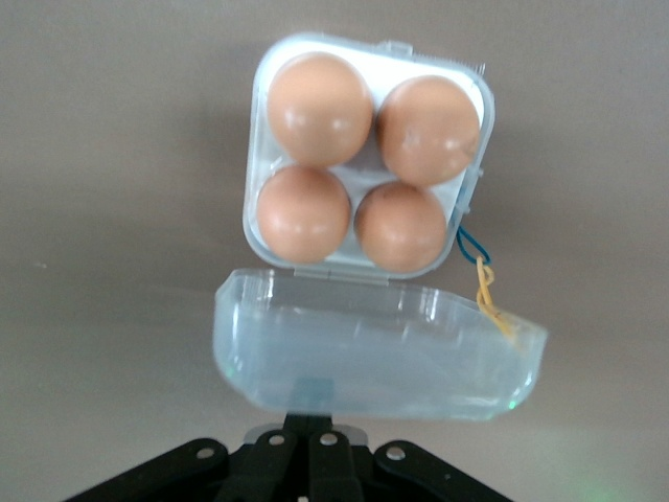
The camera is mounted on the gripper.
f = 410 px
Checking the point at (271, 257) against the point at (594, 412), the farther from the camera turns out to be the point at (594, 412).
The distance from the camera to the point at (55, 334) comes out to 24.3 cm.
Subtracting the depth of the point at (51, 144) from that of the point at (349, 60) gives -2.9 cm.
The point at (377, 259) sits 18.4 cm from the camera.
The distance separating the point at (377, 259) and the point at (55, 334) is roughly 20.3 cm.
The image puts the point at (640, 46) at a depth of 19.8 cm.
